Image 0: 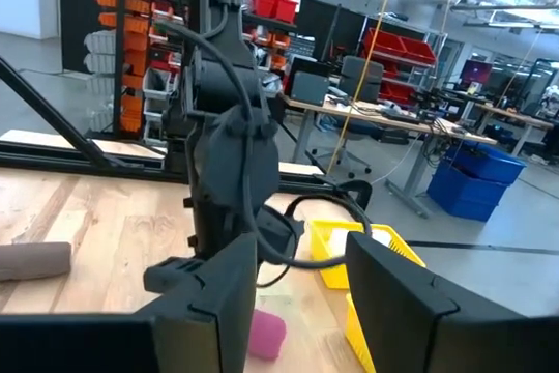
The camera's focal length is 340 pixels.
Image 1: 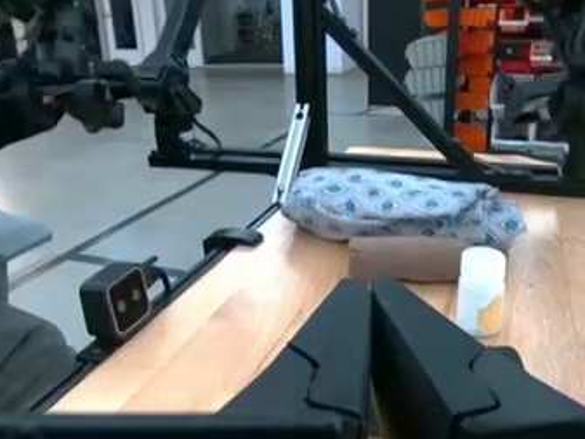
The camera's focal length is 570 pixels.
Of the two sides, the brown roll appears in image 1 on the right.
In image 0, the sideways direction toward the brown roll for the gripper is left.
